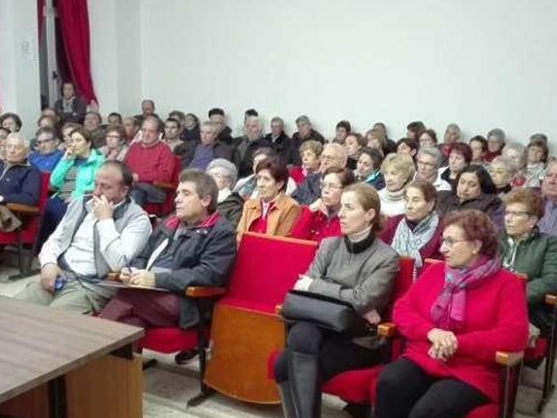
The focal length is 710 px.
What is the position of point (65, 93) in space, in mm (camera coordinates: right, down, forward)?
(-2741, -1487, 9338)

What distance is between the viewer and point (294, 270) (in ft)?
10.5

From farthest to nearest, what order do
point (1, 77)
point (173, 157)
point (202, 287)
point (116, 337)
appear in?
1. point (1, 77)
2. point (173, 157)
3. point (202, 287)
4. point (116, 337)

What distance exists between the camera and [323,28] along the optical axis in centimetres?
877

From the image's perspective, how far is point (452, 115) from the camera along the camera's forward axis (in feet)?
26.6

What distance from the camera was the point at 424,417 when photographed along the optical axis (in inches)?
92.7

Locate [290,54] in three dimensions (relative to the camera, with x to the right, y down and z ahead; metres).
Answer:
(0.15, -1.98, 9.07)

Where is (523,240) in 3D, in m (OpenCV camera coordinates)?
(1.15, 0.15, 3.27)

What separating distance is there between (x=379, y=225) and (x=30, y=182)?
3.12 metres

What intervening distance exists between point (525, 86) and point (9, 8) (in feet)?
19.3

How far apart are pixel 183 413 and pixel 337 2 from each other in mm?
6518

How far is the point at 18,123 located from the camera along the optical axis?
7237 mm

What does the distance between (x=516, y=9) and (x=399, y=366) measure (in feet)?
19.8

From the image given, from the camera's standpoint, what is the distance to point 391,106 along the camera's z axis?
847 centimetres

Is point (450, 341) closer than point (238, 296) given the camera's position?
Yes

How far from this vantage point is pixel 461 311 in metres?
2.54

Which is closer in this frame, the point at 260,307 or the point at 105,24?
the point at 260,307

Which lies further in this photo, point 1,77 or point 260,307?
point 1,77

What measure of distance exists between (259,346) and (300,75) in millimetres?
6426

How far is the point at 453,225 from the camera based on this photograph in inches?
102

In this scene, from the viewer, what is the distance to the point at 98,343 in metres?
2.18

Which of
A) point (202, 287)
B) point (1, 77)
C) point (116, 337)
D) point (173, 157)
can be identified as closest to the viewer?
point (116, 337)

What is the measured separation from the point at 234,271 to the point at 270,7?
646 cm
